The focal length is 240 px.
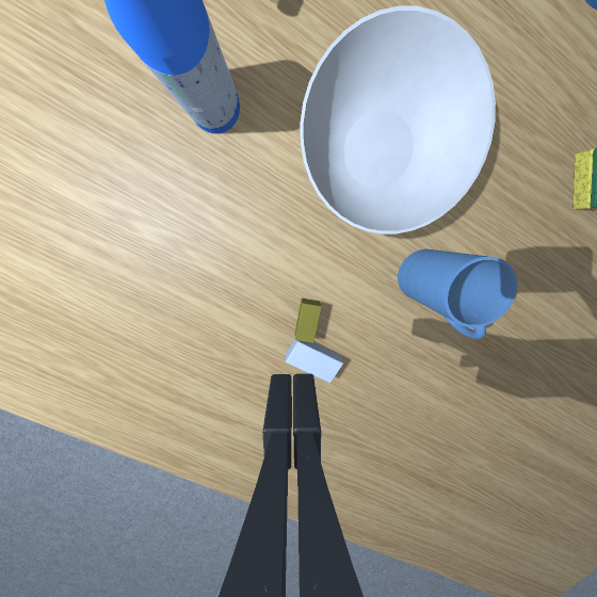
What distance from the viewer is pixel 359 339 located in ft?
1.12

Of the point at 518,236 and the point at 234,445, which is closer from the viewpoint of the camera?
the point at 518,236

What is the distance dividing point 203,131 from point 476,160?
0.29 meters

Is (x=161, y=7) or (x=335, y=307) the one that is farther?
(x=335, y=307)

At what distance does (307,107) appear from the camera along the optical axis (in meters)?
0.22

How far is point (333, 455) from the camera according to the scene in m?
0.40

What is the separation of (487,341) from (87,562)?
2319mm

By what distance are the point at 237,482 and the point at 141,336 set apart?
296mm

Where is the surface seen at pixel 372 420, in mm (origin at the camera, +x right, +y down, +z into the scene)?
(119, 197, 382)

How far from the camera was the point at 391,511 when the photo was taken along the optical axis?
439 mm

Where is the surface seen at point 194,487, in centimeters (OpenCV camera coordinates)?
(-54.6, 99.3, 124.5)

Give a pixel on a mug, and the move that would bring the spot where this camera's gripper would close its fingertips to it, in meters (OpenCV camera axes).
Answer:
[468, 291], offset (0.202, -0.053, 0.161)

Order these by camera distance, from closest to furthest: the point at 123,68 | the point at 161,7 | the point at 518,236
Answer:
the point at 161,7, the point at 123,68, the point at 518,236

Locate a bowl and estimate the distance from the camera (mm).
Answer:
(398, 119), 267 mm

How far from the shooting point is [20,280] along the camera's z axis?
30.3 centimetres

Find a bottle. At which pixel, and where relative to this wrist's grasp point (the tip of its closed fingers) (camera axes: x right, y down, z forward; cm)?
(181,55), offset (-7.3, -20.3, 3.7)

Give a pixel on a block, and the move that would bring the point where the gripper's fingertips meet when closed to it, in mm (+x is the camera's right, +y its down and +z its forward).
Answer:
[307, 320], offset (14, -17, 187)

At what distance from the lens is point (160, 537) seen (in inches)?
52.55

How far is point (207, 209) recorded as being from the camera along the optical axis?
289 mm

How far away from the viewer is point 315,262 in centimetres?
31.1

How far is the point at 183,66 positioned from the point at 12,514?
2.21 metres
